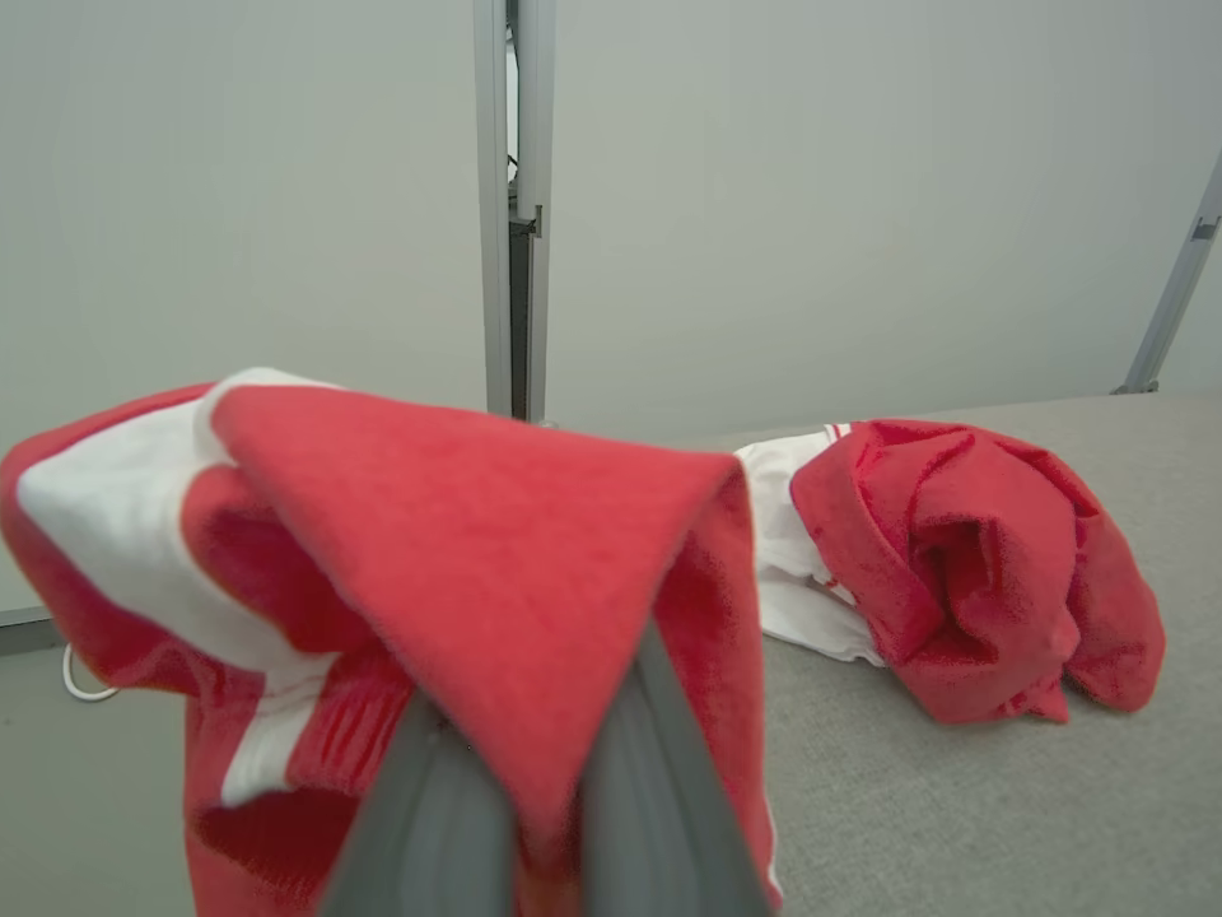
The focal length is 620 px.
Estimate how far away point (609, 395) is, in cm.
78.9
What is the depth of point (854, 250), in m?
0.783
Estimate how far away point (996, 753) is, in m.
0.230
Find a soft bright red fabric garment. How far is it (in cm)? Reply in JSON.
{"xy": [969, 539], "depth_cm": 22.1}
